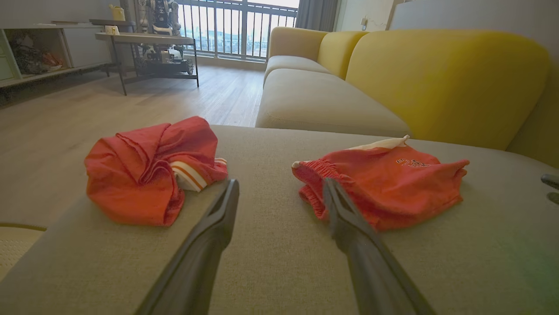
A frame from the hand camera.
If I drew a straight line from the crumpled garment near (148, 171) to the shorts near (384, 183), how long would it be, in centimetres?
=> 31.9 cm
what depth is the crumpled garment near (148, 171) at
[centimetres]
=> 27.3 cm
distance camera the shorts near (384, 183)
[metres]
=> 0.304 m
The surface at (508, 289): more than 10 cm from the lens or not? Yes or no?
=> yes
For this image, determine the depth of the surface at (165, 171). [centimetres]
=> 27.7 cm
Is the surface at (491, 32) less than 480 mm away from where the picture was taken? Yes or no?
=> no
